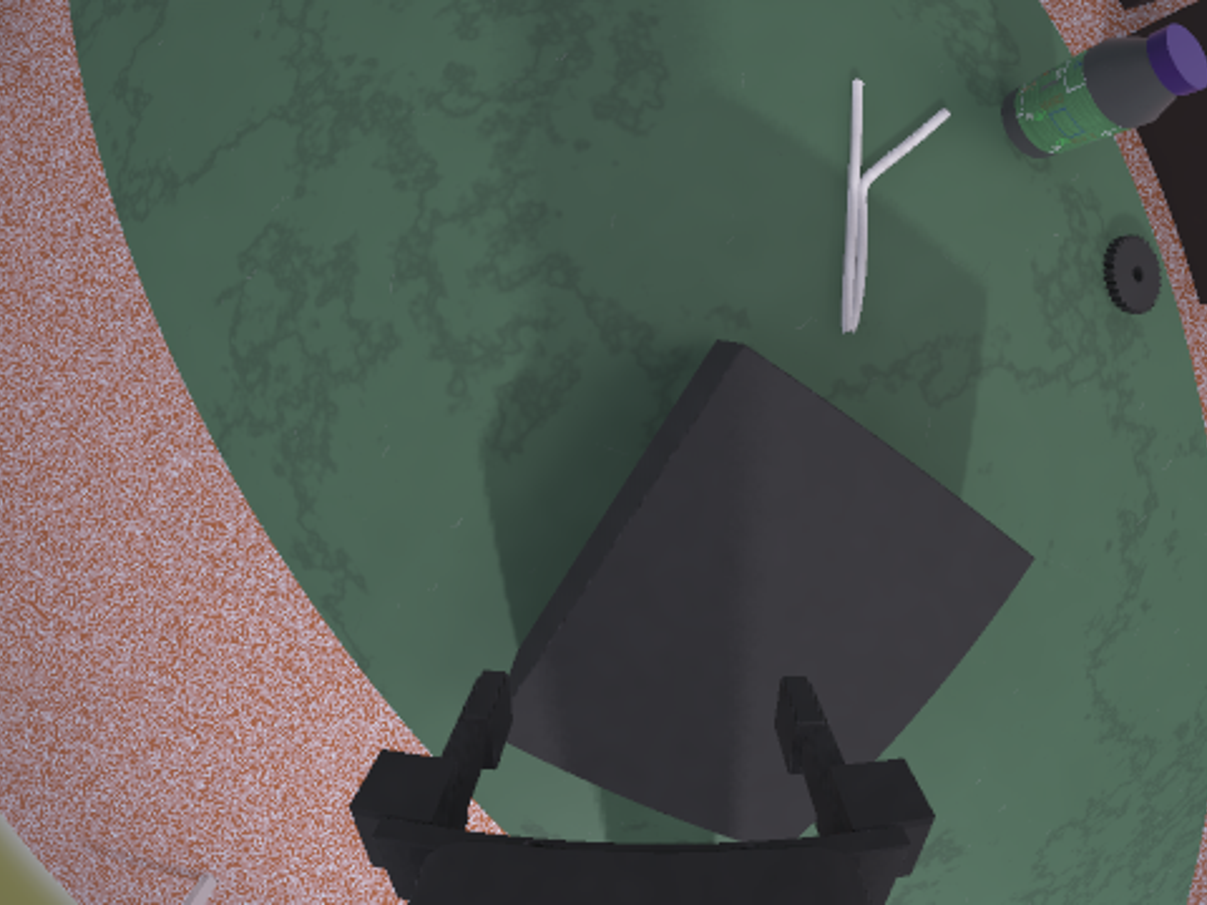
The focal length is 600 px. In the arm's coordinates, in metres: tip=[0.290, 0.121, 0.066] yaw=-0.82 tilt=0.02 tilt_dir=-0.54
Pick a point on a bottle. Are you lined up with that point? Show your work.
Bottle: pixel (1105, 91)
Going straight down, the gripper lands at: (642, 576)
Error right in the image: about 0.200 m
Error up in the image: about 0.218 m
Image right, in the arm's axes = (cos(yaw), sin(yaw)) = (cos(-0.82), sin(-0.82)) = (0.682, -0.731)
Image up, in the arm's axes = (-sin(yaw), cos(yaw)) = (0.731, 0.682)
Move = error right * image right + error up * image up = 0.200 * (0.682, -0.731) + 0.218 * (0.731, 0.682) = (0.296, 0.002) m
Target = tip + move = (0.290, 0.121) + (0.296, 0.002) = (0.586, 0.123) m
Distance to move = sqrt(0.296^2 + 0.002^2) = 0.296 m
Lined up (within 0.02 m)? 0.296 >= 0.02, so no
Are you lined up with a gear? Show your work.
Gear: pixel (1132, 275)
Going straight down, the gripper lands at: (642, 576)
Error right in the image: about 0.293 m
Error up in the image: about 0.150 m
Image right, in the arm's axes = (cos(yaw), sin(yaw)) = (cos(-0.82), sin(-0.82)) = (0.682, -0.731)
Image up, in the arm's axes = (-sin(yaw), cos(yaw)) = (0.731, 0.682)
Move = error right * image right + error up * image up = 0.293 * (0.682, -0.731) + 0.150 * (0.731, 0.682) = (0.309, -0.112) m
Target = tip + move = (0.290, 0.121) + (0.309, -0.112) = (0.599, 0.009) m
Distance to move = sqrt(0.309^2 + (-0.112)^2) = 0.329 m
Lined up (within 0.02 m)? 0.329 >= 0.02, so no
